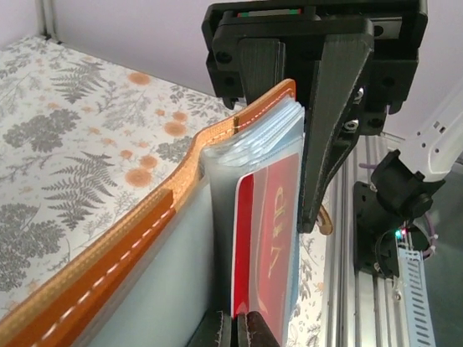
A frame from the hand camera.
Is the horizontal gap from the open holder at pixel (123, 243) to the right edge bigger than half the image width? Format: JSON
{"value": "yes"}

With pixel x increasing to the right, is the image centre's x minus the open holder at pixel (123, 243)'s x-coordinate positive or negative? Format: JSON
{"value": "positive"}

